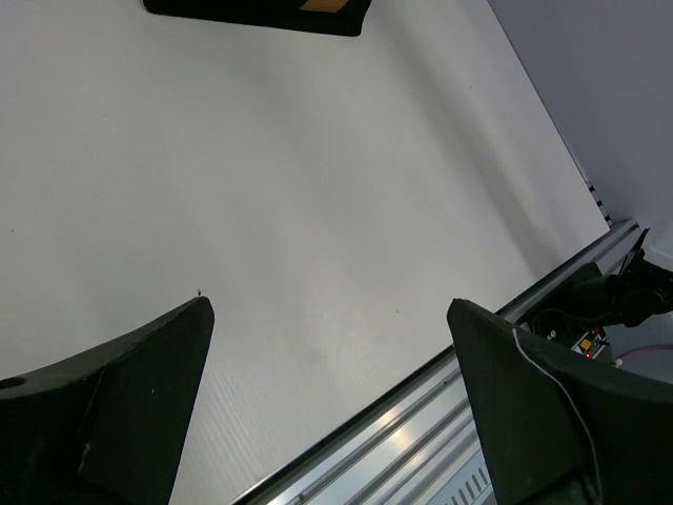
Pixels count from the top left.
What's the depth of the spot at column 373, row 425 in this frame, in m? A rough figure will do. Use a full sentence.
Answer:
The z-distance from the camera to the spot at column 373, row 425 is 0.37 meters.
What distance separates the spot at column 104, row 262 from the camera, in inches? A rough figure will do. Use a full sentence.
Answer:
The camera is separated from the spot at column 104, row 262 by 12 inches.
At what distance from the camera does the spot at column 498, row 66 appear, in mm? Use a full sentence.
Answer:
The depth of the spot at column 498, row 66 is 666 millimeters.
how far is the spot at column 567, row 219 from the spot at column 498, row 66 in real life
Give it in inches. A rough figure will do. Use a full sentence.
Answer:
The distance separating the spot at column 498, row 66 and the spot at column 567, row 219 is roughly 11 inches.
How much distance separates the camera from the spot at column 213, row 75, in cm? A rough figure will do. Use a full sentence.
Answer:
Seen from the camera, the spot at column 213, row 75 lies at a depth of 39 centimeters.
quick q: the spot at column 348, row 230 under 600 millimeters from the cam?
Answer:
Yep.
